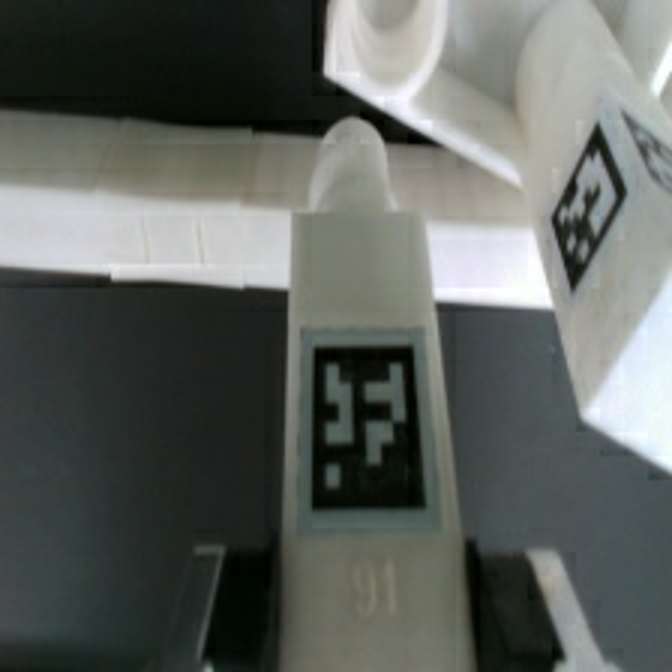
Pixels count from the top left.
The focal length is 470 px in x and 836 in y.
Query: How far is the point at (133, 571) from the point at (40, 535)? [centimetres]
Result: 5.6 cm
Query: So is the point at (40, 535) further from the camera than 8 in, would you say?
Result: yes
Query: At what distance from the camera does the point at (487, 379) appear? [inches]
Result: 9.4 in
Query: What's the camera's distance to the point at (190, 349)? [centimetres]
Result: 23.4 cm
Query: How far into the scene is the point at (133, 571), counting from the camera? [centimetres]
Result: 30.9 cm
